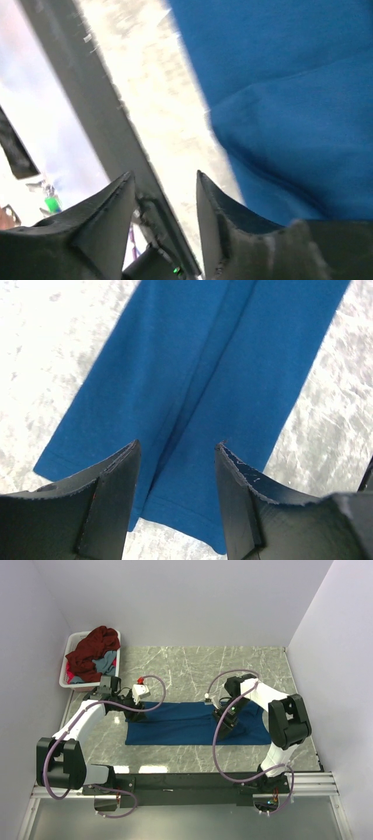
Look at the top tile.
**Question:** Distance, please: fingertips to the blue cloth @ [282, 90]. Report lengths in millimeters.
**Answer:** 85 mm

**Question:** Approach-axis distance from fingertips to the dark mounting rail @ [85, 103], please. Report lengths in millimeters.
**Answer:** 169 mm

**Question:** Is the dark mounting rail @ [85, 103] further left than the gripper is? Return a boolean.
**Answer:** True

